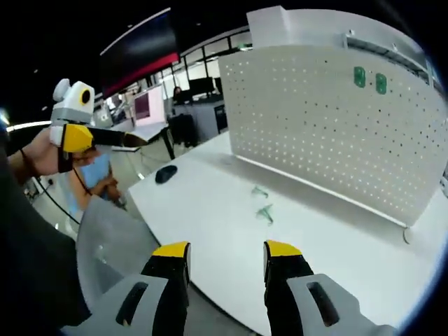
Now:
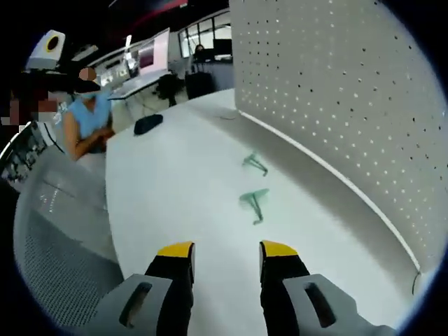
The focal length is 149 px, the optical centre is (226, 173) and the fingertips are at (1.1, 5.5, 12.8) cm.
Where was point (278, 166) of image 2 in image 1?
[278, 191]
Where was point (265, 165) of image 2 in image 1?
[266, 191]
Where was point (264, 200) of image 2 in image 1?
[271, 211]
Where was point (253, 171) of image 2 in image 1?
[259, 197]
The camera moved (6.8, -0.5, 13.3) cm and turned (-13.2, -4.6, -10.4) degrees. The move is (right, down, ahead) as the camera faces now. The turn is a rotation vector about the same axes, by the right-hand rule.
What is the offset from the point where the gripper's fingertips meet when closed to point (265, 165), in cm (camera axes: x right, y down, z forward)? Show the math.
In image 1: (266, 191)
Lens distortion: small
With the camera's turn undone = (266, 191) rotated by (13.2, 4.6, 10.4) degrees = (278, 165)
Parallax in x = 278 - 265 = 13 px
Pixels from centre = 278 - 226 = 52 px
Depth = (focal length · move right - pixels from centre · move ahead) / parallax = (149 · 6.8 - 52 · 13.3) / 13 = (1013.2 - 691.6) / 13 = 321.6 / 13 = 24.7 cm
Right of the camera = (x - centre x) · depth / focal length = (265 - 226) · 24.7 / 149 = 6.5 cm
Down from the camera = (y - centre y) · depth / focal length = (165 - 173) · 24.7 / 149 = -1.3 cm
Offset = (right, down, depth) - fingertips = (6.5, -1.3, 24.7) - (1.1, 5.5, 12.8) = (5.4, -6.8, 11.9) cm
Between the fingers? no
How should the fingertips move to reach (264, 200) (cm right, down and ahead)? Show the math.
In image 1: (271, 211)
Lens distortion: too large to triangulate
Depth ≈ 20.7 cm
Right of the camera ≈ 5.4 cm
Down from the camera ≈ 3.9 cm
Offset = (right, down, depth) - fingertips = (5.4, 3.9, 20.7) - (1.1, 5.5, 12.8) = (4.3, -1.6, 7.9) cm
Between the fingers? no
